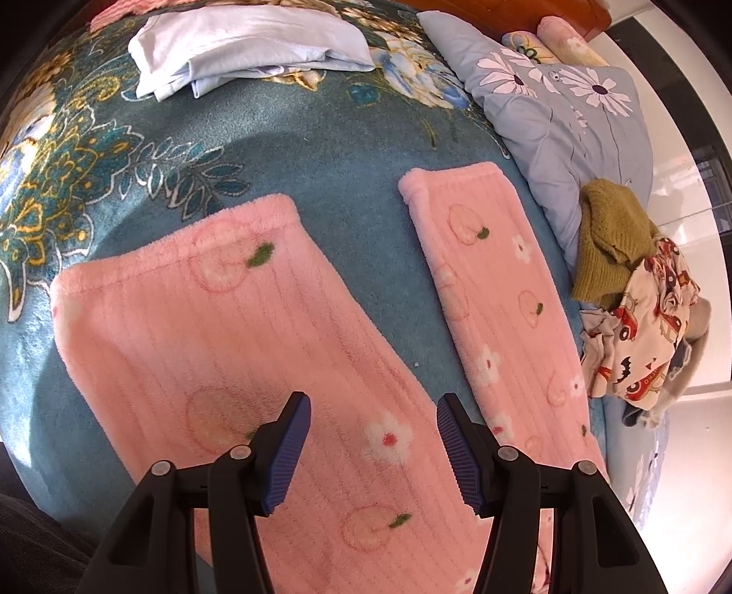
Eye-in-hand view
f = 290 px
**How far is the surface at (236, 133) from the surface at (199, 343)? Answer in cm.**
They're about 15.8 centimetres apart.

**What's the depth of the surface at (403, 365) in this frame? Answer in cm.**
Roughly 17.5 centimetres from the viewpoint.

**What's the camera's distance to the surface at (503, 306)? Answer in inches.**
Roughly 9.4 inches from the viewpoint.

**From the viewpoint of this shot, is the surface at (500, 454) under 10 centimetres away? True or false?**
True.

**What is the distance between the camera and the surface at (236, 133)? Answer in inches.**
About 6.9 inches from the camera.

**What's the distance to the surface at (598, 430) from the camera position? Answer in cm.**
It's 31.9 centimetres away.

